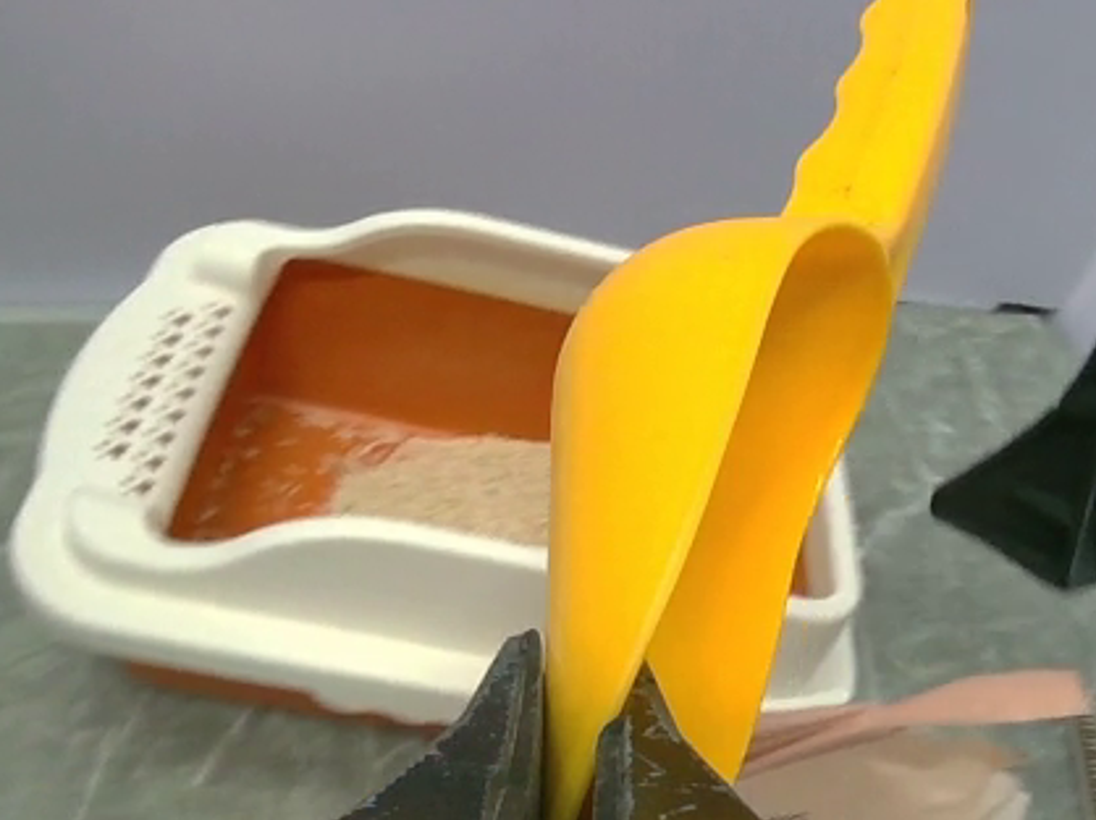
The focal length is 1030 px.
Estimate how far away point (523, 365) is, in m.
0.637
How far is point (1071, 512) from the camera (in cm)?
35.6
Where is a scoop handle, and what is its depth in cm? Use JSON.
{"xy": [871, 168], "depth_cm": 18.5}
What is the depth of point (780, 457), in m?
0.183
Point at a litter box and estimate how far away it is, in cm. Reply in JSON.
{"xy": [276, 354], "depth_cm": 62.2}
